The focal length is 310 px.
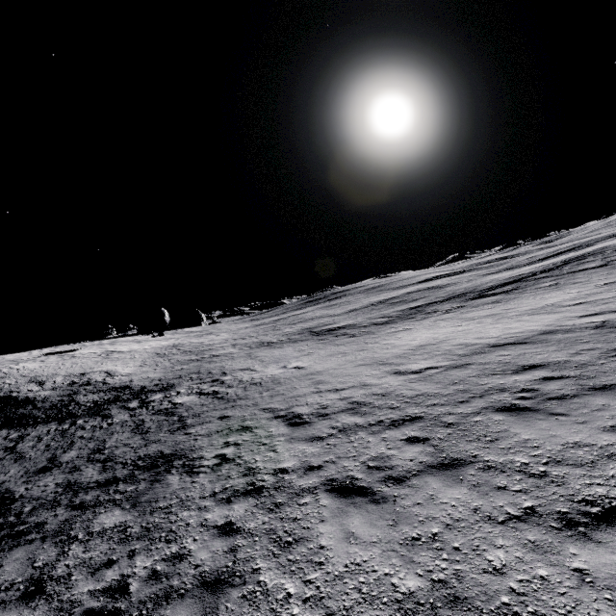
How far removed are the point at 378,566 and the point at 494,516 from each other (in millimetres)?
1721

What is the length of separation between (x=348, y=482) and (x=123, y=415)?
15977 millimetres

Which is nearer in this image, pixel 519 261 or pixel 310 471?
pixel 310 471

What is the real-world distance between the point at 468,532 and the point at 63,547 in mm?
8191

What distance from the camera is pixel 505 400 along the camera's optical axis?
24.0 feet

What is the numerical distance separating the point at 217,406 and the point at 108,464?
4527 millimetres

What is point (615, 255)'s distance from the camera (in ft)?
73.2

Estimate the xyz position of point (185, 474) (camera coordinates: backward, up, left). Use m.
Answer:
(-8.44, -4.55, 3.36)

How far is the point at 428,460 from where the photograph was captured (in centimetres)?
587

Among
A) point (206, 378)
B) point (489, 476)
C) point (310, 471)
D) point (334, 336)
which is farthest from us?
point (334, 336)

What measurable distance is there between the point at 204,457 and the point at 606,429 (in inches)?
369

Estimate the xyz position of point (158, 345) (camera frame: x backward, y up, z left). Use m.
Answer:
(-51.16, -6.15, 24.86)

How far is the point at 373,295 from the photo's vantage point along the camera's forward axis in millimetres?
62062

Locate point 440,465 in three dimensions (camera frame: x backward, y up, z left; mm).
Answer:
(-5629, -2876, -2419)

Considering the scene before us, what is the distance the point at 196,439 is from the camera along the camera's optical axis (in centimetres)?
1084

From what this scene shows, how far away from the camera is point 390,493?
527cm

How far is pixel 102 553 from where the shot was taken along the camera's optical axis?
6.02 meters

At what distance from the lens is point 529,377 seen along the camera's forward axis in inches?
323

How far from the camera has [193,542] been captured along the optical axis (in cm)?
553

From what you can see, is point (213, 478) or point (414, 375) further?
point (414, 375)

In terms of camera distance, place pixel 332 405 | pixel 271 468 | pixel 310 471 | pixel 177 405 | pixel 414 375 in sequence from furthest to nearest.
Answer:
pixel 177 405, pixel 414 375, pixel 332 405, pixel 271 468, pixel 310 471

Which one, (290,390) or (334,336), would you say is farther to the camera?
(334,336)

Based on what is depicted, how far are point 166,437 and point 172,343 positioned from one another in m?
43.9
